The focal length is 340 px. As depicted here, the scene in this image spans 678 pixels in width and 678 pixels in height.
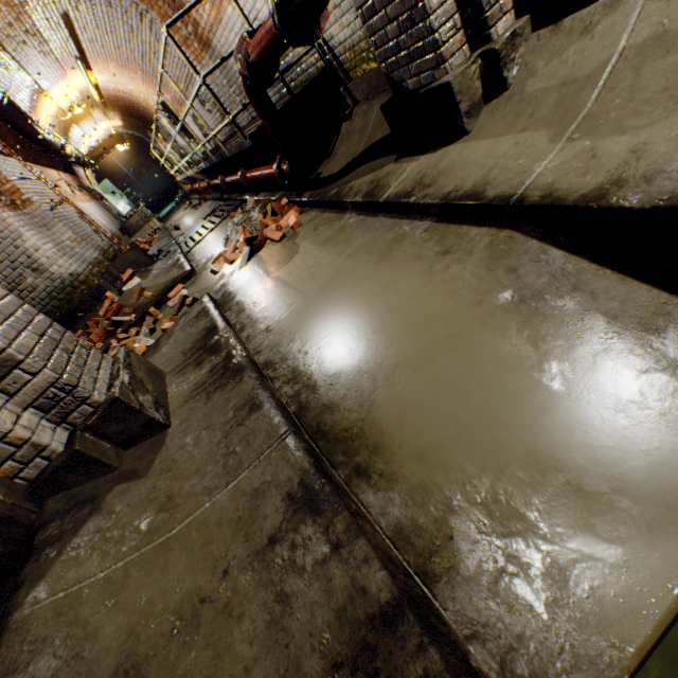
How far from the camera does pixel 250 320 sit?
3.12 m

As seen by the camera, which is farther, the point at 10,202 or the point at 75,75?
the point at 75,75

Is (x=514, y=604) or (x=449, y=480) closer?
(x=514, y=604)

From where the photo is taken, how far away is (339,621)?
39.6 inches

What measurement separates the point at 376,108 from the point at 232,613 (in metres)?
4.50

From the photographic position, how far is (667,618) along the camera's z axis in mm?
949

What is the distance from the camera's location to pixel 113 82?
1183 centimetres

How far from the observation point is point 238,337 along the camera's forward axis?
2908 mm

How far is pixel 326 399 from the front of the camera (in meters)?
1.86

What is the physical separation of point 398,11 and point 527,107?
1115 millimetres

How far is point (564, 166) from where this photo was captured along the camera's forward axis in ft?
5.77

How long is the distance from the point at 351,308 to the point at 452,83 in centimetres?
171

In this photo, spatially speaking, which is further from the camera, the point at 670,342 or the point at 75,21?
the point at 75,21

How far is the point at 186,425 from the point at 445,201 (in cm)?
223

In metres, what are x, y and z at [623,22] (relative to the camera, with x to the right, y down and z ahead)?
(1.54, -1.72, 1.84)

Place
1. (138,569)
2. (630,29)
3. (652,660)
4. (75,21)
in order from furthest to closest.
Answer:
1. (75,21)
2. (652,660)
3. (630,29)
4. (138,569)

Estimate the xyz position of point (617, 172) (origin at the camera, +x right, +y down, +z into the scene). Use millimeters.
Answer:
(1255, -753, 1529)

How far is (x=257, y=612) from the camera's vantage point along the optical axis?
114cm

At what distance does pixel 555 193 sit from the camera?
1.68 m

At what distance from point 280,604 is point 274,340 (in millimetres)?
1747

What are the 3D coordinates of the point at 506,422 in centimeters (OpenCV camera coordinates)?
(69, 34, 139)

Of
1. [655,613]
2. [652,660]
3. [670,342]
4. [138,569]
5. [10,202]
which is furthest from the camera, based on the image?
[10,202]

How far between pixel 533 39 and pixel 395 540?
3.16 meters
